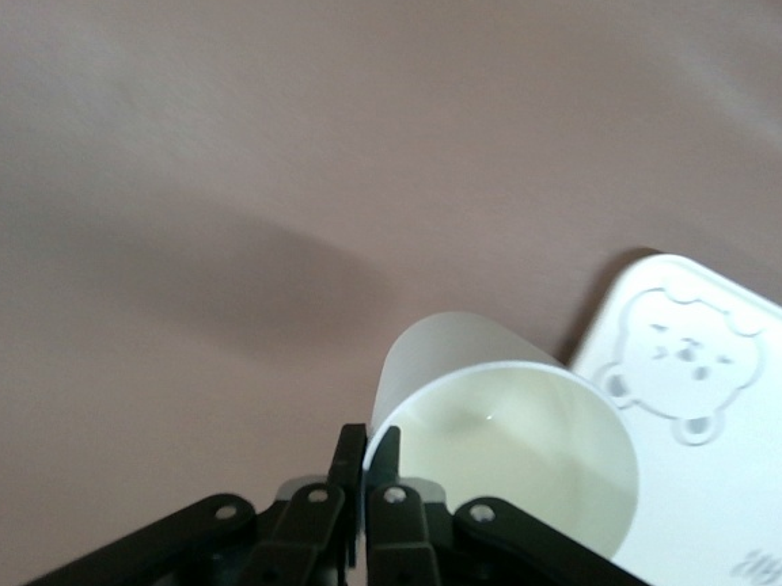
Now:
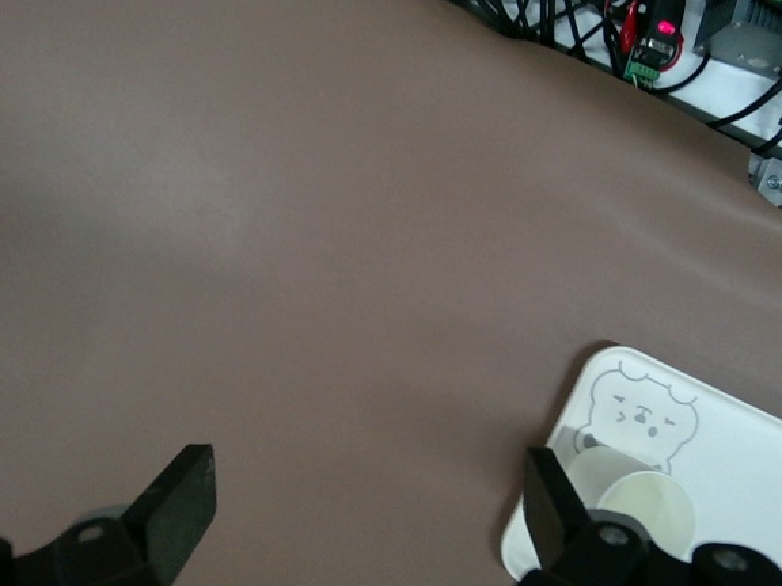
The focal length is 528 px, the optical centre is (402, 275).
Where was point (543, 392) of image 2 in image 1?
[555, 318]
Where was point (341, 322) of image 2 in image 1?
[267, 213]
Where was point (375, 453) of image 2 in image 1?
[318, 399]
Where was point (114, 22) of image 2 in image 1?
out of view
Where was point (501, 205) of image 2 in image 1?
[506, 43]
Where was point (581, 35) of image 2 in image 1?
out of view
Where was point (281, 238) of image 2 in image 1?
[175, 85]
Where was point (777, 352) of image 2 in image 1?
out of view
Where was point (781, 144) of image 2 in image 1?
out of view
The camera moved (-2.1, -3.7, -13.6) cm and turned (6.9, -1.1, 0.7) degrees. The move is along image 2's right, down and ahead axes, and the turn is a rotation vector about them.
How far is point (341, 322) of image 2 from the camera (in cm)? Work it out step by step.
Same point in image 1: (267, 213)
Lens distortion: small
Without the rotation = (267, 213) rotated by (-6.9, 1.1, -0.7) degrees = (278, 279)
Disparity in x = 278 − 341 = -63 px
Pixels from centre = 278 − 402 = -124 px
Depth = (focal length × move right − pixels from centre × move ahead) / disparity = (528 × (-2.1) − (-124) × (-13.6)) / (-63) = (-1108.8 − 1686.4) / (-63) = -2795.2 / (-63) = 44.4 cm
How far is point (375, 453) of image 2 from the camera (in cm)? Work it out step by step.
Same point in image 1: (318, 399)
Lens distortion: small
Without the rotation = (318, 399) rotated by (-6.9, 1.1, -0.7) degrees = (327, 469)
Disparity in x = 327 − 375 = -48 px
Pixels from centre = 327 − 402 = -75 px
Depth = (focal length × move right − pixels from centre × move ahead) / disparity = (528 × (-2.1) − (-75) × (-13.6)) / (-48) = (-1108.8 − 1020) / (-48) = -2128.8 / (-48) = 44.4 cm
